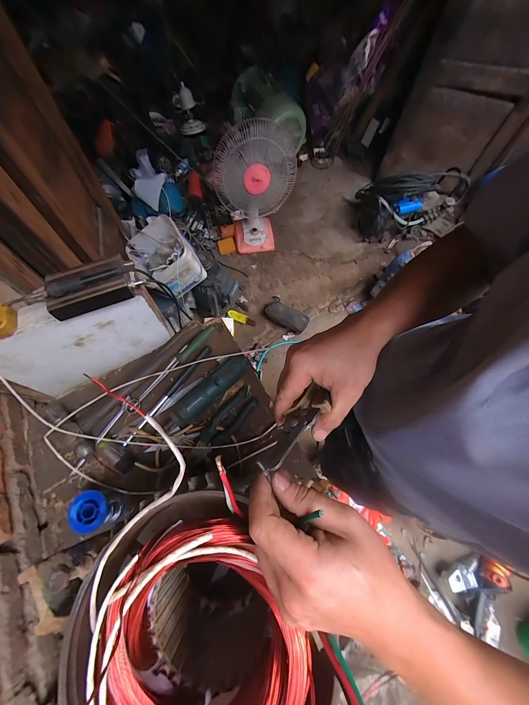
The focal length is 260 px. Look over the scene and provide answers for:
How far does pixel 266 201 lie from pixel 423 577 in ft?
6.17

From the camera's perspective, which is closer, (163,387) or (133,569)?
(133,569)

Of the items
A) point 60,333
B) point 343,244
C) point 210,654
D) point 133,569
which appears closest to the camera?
point 133,569

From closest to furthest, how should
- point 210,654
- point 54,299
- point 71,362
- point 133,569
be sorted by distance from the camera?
point 133,569, point 210,654, point 54,299, point 71,362

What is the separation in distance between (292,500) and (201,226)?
5.827 ft

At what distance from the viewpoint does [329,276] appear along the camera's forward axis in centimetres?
160.0

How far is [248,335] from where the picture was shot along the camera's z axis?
145.2 centimetres

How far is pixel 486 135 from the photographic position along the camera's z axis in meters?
1.49

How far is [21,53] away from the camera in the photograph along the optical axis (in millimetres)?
802

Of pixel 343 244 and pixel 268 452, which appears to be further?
pixel 343 244

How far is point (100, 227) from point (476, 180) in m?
2.04

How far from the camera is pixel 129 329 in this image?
1.912ft

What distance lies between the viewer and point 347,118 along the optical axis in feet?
5.68

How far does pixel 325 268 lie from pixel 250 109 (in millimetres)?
1450

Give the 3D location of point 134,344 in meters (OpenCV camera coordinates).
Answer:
(-0.328, -0.017, 0.634)

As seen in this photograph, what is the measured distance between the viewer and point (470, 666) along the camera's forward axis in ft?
0.54

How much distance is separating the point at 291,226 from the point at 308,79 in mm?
966

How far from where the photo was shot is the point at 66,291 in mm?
444

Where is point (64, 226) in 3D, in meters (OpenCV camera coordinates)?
(-0.620, -0.384, 0.783)

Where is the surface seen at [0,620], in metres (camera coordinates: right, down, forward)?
(-0.513, 0.520, 0.447)

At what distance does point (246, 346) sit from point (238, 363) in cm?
91.6

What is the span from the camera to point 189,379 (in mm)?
542

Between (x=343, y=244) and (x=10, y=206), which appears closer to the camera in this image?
(x=10, y=206)
